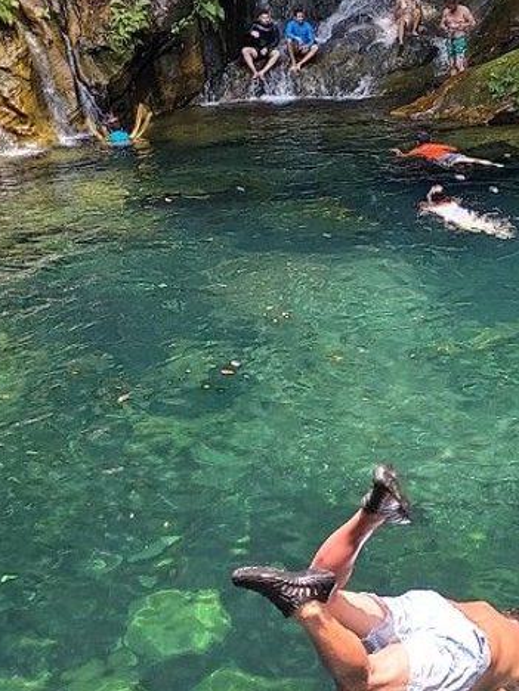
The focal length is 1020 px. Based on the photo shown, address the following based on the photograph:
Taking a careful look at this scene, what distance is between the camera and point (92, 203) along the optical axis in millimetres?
12966

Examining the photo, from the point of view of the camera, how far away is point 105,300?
9628mm

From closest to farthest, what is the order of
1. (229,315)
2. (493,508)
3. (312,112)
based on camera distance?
(493,508)
(229,315)
(312,112)

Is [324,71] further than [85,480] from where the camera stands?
Yes

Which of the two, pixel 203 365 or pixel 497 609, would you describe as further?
pixel 203 365

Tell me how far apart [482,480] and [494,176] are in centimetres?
727

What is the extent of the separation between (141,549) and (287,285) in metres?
4.31

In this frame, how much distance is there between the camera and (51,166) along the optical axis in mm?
15171

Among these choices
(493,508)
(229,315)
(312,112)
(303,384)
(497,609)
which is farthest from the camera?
(312,112)

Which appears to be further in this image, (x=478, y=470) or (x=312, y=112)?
(x=312, y=112)

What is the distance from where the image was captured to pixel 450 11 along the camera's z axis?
18.6m

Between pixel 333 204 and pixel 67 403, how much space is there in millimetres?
5445

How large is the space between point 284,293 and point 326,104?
9.73 metres

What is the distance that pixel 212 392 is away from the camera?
7607 mm

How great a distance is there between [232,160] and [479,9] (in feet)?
23.8

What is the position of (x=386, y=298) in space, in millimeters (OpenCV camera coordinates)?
(1154, -422, 9099)

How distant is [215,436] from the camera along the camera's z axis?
693 cm

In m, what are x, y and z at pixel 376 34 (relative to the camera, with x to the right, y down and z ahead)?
(2.25, -5.98, 19.32)

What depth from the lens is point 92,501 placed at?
248 inches

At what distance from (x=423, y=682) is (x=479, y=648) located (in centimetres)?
27

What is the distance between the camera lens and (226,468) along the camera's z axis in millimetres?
6507

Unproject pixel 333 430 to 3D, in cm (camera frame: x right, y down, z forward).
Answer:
(51, 57, 686)

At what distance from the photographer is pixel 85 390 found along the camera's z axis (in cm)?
781
